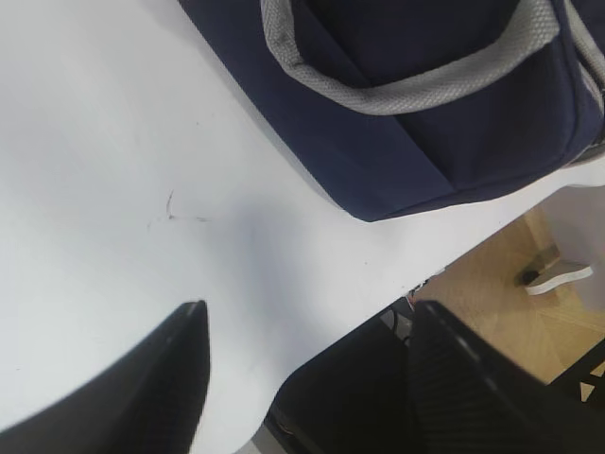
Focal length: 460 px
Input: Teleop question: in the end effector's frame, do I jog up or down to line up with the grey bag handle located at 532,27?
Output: Move up.
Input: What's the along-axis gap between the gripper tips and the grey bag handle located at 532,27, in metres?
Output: Estimated 0.071 m.
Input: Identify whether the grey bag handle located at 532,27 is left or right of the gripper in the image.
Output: Right, that's it.
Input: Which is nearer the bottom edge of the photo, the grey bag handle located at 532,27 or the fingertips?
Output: The fingertips are nearer the bottom of the photo than the grey bag handle located at 532,27.
